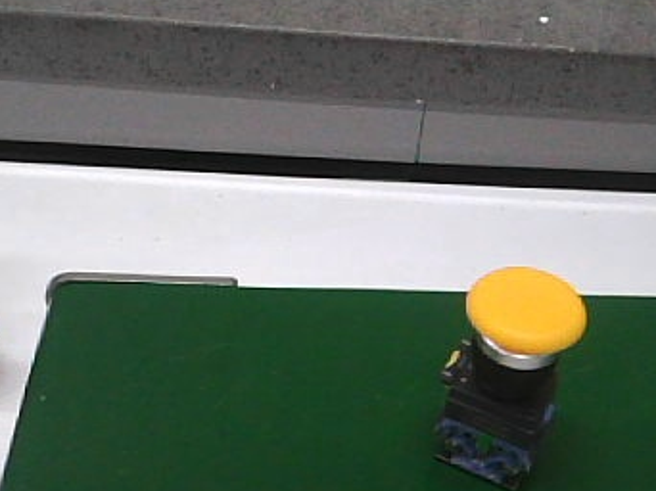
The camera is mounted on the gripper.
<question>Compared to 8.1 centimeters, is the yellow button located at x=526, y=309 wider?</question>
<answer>No</answer>
